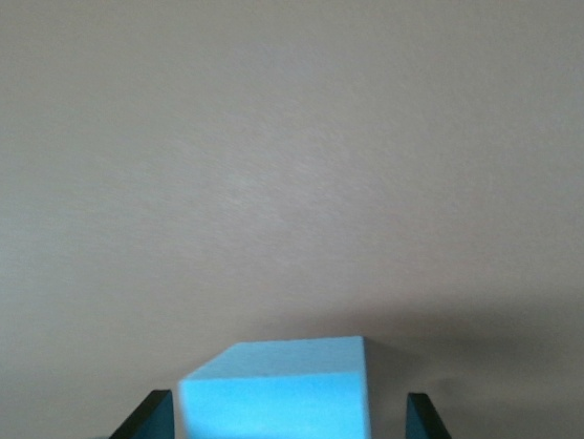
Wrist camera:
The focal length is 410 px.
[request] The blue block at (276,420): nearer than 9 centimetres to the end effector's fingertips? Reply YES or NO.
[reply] YES
